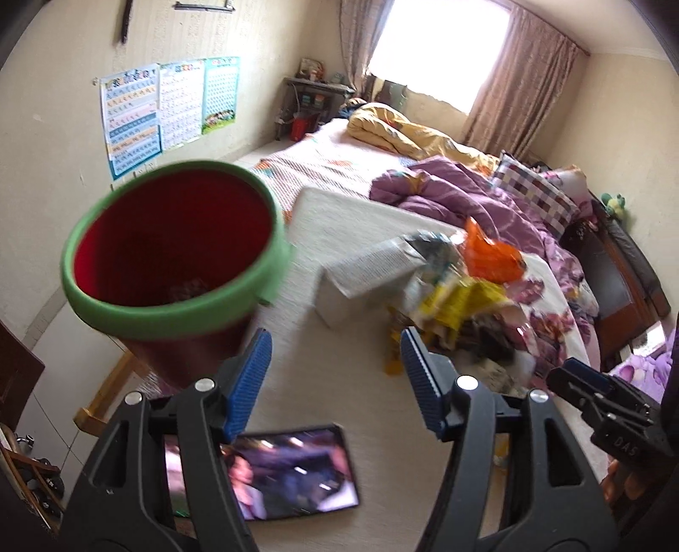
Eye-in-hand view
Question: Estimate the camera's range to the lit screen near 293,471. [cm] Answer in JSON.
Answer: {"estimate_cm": 13.9}

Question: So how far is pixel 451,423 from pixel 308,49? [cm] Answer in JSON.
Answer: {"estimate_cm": 323.3}

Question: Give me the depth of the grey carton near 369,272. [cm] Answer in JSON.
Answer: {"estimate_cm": 22.7}

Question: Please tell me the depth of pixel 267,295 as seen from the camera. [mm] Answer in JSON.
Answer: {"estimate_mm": 202}

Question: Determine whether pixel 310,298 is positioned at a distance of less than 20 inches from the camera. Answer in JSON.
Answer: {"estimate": true}

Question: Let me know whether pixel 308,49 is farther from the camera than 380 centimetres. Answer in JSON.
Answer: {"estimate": false}

